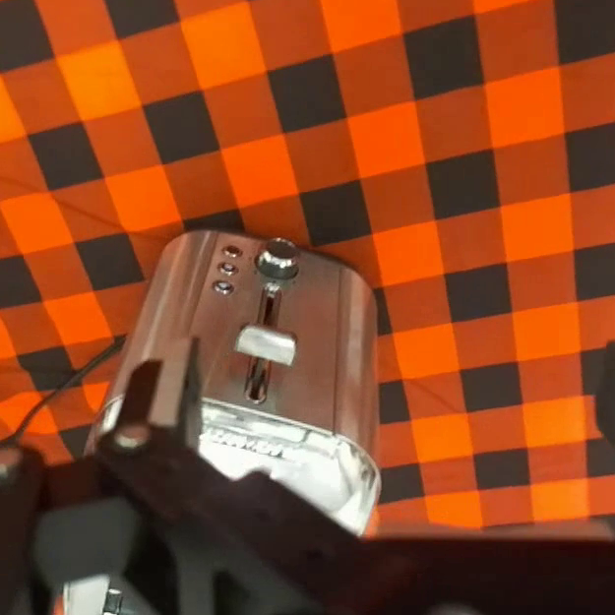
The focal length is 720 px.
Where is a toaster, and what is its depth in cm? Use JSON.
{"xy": [275, 308], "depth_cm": 39.7}
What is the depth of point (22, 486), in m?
0.103
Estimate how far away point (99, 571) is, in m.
0.116
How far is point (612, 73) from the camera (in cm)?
40.0
